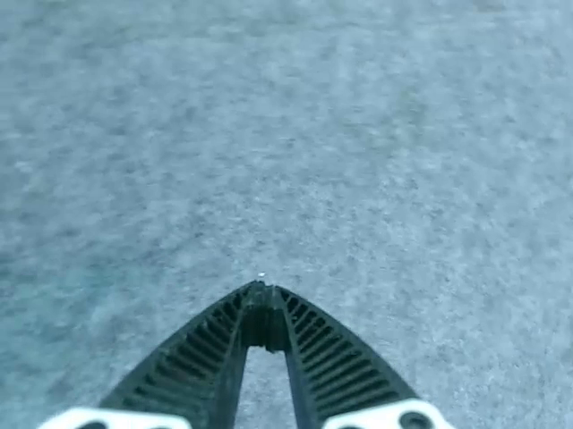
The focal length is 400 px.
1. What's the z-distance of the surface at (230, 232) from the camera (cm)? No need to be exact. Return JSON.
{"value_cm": 18}
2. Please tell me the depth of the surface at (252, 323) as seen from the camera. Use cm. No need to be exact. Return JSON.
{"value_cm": 11}
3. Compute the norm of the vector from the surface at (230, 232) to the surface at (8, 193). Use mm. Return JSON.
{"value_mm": 89}
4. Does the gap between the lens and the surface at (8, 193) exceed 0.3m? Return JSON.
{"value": false}
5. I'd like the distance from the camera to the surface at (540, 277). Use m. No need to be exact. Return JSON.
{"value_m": 0.22}
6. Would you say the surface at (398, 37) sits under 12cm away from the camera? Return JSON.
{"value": false}
